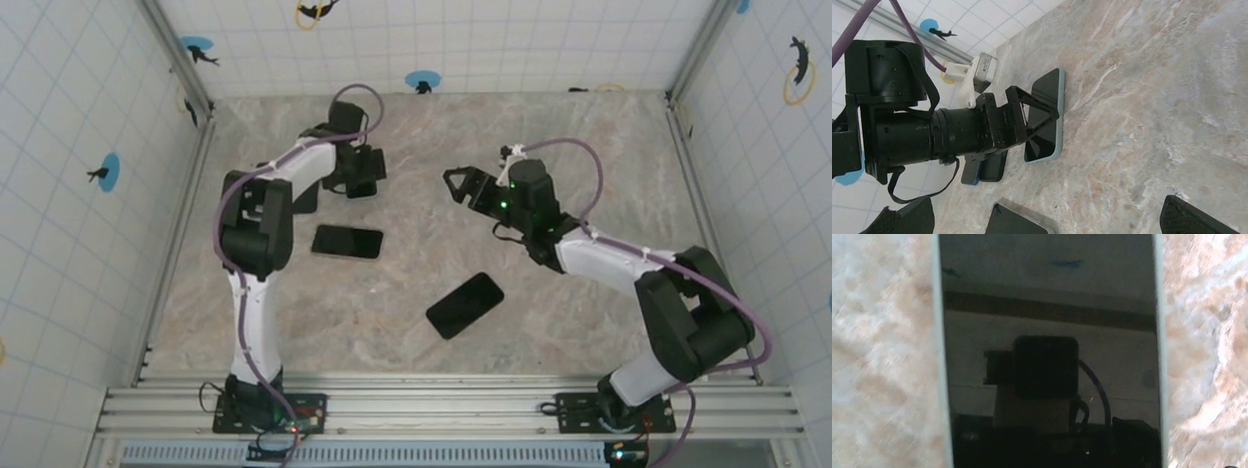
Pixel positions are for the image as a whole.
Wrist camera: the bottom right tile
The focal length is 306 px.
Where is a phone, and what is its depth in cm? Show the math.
Pixel: (1050, 386)
Edges: (940, 384), (1165, 376)
Apparent size = √((1165 − 940)² + (384 − 376)²) = 225 px
Physical size ≈ 7.4 cm
Depth = focal length × physical size ÷ apparent size = 306 × 7.4 ÷ 225 = 10.1 cm
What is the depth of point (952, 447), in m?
0.096
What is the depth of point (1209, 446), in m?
0.118
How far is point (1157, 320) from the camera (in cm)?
10.2
